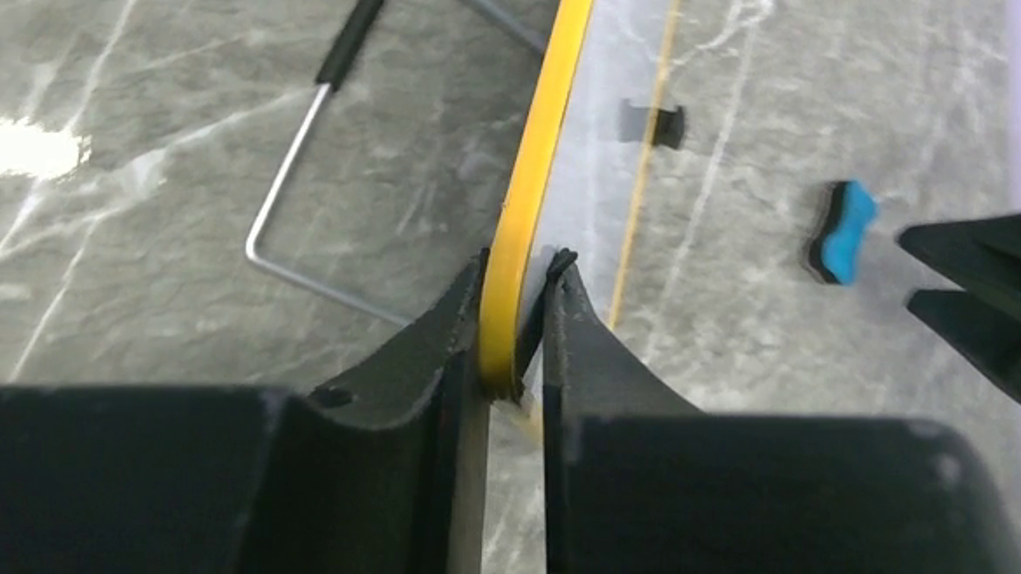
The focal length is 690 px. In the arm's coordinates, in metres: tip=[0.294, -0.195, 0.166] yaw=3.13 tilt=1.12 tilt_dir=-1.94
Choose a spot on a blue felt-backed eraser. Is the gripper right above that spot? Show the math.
Blue felt-backed eraser: at (852, 210)
Where the gripper would land: (310, 273)
Gap right in the image ~ 0.350 m
Gap up in the image ~ 0.046 m
Image right, in the arm's axes = (cos(yaw), sin(yaw)) = (cos(3.13), sin(3.13)) = (-1.000, 0.012)
Image up, in the arm's axes = (-sin(yaw), cos(yaw)) = (-0.012, -1.000)
Move = gap right * image right + gap up * image up = 0.350 * (-1.000, 0.012) + 0.046 * (-0.012, -1.000) = (-0.351, -0.042) m
Target = tip + move = (0.294, -0.195) + (-0.351, -0.042) = (-0.057, -0.237) m
Distance to move = sqrt((-0.351)**2 + (-0.042)**2) = 0.354 m
Lined up (within 0.02 m)? 0.354 >= 0.02, so no
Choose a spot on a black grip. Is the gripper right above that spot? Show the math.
Black grip: at (351, 39)
Where the gripper would land: (310, 273)
Gap right in the image ~ 0.011 m
Gap up in the image ~ 0.099 m
Image right, in the arm's axes = (cos(yaw), sin(yaw)) = (cos(3.13), sin(3.13)) = (-1.000, 0.012)
Image up, in the arm's axes = (-sin(yaw), cos(yaw)) = (-0.012, -1.000)
Move = gap right * image right + gap up * image up = 0.011 * (-1.000, 0.012) + 0.099 * (-0.012, -1.000) = (-0.012, -0.099) m
Target = tip + move = (0.294, -0.195) + (-0.012, -0.099) = (0.282, -0.294) m
Distance to move = sqrt((-0.012)**2 + (-0.099)**2) = 0.100 m
Lined up (within 0.02 m)? 0.100 >= 0.02, so no
